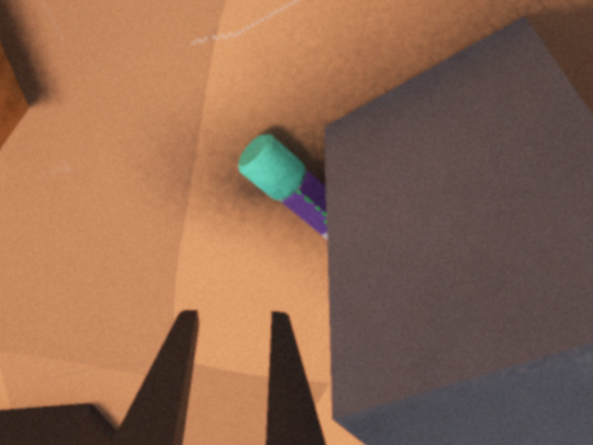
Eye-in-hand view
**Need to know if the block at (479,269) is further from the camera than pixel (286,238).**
No

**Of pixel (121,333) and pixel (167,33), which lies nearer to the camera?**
Pixel (167,33)

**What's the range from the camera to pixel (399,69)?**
Approximately 10.8 cm

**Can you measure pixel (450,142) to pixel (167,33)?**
Approximately 5.7 cm

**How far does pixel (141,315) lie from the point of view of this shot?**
Approximately 16.6 cm

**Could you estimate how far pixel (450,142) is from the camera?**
Approximately 9.0 cm

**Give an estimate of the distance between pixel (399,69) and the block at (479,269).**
Approximately 5.3 cm

